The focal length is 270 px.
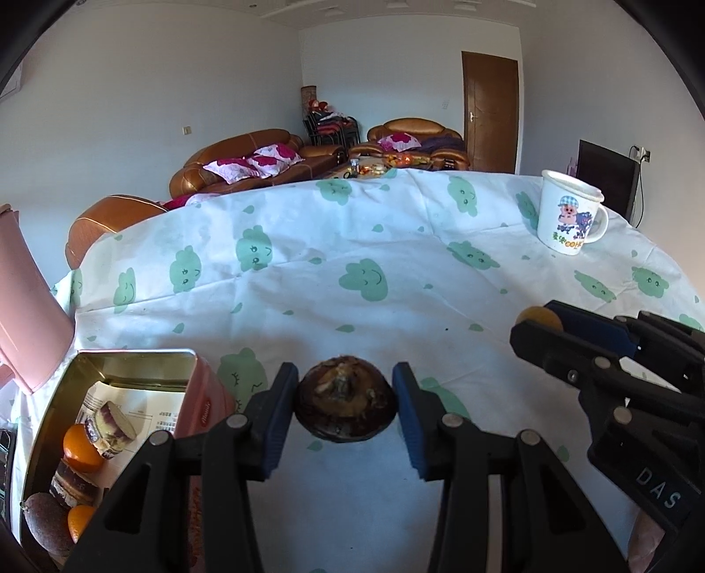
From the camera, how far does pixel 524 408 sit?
0.133m

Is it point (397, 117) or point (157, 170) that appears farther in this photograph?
point (397, 117)

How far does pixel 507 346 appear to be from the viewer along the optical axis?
0.172m

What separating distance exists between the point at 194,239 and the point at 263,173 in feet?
7.596

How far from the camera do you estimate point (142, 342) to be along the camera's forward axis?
206mm

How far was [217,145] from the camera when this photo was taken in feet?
7.325

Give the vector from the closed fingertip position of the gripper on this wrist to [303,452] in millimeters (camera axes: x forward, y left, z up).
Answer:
(1, 23, -49)

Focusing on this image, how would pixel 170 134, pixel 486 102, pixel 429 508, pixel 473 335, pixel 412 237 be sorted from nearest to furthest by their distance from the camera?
pixel 429 508, pixel 473 335, pixel 412 237, pixel 170 134, pixel 486 102

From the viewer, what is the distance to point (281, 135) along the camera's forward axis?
2.977m

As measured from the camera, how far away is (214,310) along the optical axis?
23.6cm

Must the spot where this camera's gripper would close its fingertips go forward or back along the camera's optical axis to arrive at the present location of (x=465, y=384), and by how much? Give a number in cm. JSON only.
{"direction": "forward", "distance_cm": 2.5}

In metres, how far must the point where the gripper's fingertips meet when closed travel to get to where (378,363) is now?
0.052

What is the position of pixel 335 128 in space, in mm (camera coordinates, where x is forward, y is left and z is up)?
(3336, 140, 2512)

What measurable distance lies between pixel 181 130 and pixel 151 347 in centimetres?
286.0

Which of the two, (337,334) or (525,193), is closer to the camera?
(337,334)

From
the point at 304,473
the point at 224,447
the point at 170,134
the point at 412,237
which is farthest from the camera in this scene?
the point at 170,134

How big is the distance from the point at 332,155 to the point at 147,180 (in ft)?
7.125

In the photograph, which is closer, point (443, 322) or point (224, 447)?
point (224, 447)

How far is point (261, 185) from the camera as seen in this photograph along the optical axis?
2019mm

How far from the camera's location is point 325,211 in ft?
1.016

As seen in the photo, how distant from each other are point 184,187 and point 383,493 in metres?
2.594

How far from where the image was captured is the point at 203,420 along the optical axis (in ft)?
0.384

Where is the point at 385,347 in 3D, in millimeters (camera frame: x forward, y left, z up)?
(188, -28, -33)

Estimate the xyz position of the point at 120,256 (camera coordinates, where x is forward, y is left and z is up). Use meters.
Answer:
(0.267, 0.303, 0.061)

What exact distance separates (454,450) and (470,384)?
104mm

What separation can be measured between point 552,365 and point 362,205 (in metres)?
0.277

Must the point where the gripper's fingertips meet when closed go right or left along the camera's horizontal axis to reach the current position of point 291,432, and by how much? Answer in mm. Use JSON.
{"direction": "left", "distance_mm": 31}
